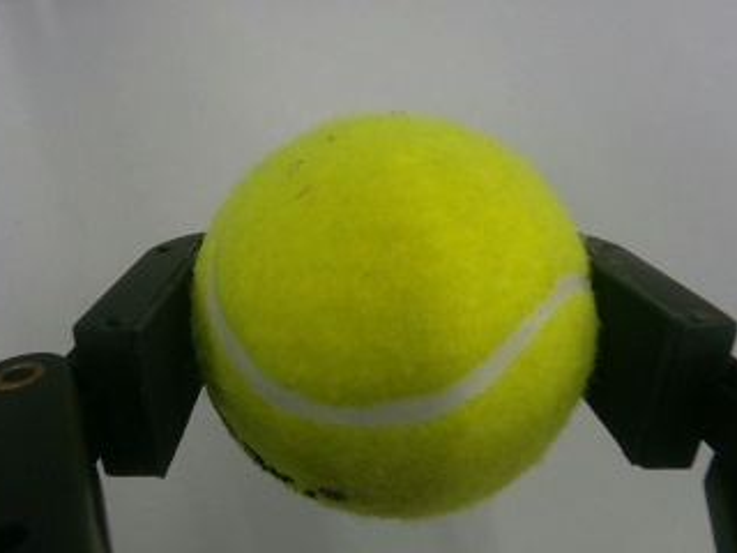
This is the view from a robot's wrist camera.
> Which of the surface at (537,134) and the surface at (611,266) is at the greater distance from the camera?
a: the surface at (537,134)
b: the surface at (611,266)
a
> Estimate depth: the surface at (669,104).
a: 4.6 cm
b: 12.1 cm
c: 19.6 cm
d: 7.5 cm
c
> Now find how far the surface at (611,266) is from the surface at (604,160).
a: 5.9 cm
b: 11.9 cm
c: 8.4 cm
b
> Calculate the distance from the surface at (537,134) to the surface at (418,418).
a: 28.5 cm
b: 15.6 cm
b
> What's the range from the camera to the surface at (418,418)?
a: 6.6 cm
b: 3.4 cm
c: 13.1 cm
a
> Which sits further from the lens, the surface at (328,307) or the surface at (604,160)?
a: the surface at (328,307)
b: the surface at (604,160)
b
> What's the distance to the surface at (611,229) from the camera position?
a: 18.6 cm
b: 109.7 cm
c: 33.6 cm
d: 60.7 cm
a
